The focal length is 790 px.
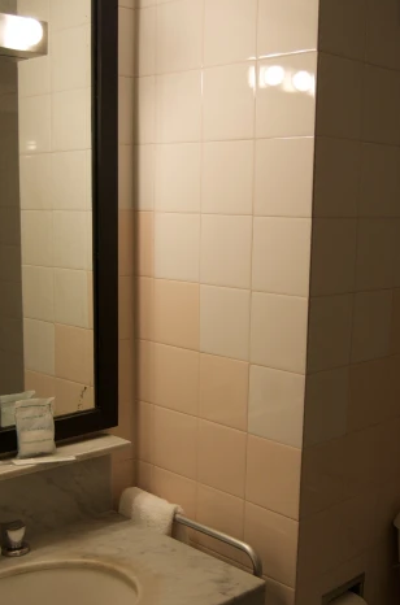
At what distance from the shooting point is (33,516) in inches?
68.6

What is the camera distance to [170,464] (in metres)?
1.92

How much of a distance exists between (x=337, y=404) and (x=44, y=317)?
28.5 inches

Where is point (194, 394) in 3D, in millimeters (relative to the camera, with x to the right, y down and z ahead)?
(-14, 213, 1837)

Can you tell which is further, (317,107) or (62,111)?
(62,111)

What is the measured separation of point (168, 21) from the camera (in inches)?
71.8

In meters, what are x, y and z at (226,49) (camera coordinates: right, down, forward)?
(0.05, -0.52, 1.70)

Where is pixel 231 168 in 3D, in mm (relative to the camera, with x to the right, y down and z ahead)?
(66, -280, 1702)

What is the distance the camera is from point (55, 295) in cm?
191

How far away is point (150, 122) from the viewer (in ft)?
6.18

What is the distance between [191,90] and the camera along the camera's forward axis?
1.78 meters

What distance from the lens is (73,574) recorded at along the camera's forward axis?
163 cm

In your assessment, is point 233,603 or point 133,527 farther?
point 133,527

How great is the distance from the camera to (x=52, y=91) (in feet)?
6.09

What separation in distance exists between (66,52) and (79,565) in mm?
1132

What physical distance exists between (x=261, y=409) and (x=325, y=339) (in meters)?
0.20

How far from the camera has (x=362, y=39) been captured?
1.64 metres

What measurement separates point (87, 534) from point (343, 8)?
4.01 feet

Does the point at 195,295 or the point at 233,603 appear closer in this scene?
the point at 233,603

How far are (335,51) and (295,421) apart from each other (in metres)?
0.73

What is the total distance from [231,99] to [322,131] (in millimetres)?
234
